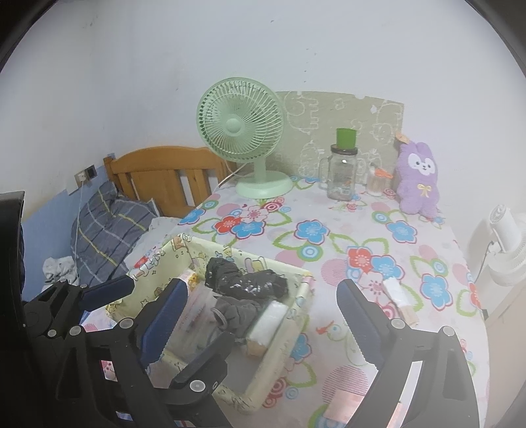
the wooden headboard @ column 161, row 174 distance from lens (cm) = 86.4
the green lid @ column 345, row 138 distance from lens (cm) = 43.2
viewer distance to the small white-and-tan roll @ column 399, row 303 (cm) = 23.3
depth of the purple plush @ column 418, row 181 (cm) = 40.7
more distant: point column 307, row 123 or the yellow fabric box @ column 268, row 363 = point column 307, row 123
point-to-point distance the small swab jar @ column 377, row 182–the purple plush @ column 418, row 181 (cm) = 12.6
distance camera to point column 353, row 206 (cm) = 48.7
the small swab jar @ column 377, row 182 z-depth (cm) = 50.3
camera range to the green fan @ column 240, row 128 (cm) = 41.3
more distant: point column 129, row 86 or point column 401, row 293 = point column 129, row 86
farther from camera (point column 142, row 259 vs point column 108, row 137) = point column 108, row 137
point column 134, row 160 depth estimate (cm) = 87.7
